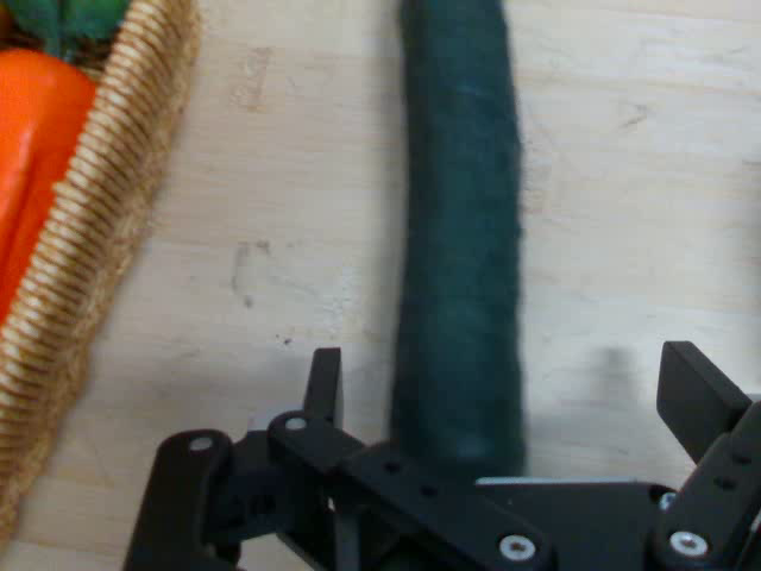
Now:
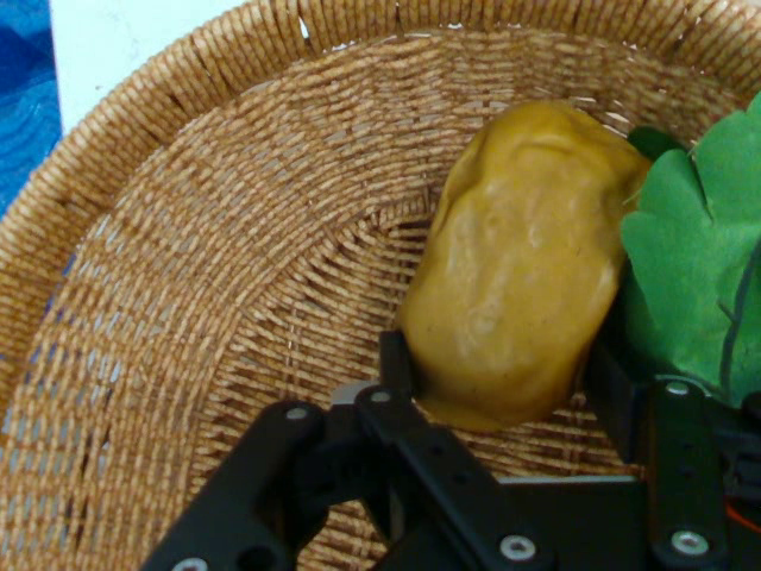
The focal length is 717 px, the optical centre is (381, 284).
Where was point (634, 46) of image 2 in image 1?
out of view
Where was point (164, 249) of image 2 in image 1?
out of view
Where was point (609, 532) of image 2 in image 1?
on the gripper
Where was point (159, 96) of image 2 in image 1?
out of view
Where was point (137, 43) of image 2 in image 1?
out of view
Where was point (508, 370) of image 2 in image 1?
out of view
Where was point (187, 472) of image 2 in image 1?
out of view
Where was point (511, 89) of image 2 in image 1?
out of view
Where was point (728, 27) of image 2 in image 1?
out of view
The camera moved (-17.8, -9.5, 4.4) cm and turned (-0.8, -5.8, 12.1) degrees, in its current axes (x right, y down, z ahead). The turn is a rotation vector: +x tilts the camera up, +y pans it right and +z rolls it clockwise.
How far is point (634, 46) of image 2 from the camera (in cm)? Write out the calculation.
Match in image 1: out of view, so can't triangulate
Depth by eye ≈ 18.7 cm
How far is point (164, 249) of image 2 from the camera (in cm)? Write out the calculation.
Match in image 1: out of view, so can't triangulate
Depth by eye ≈ 23.3 cm
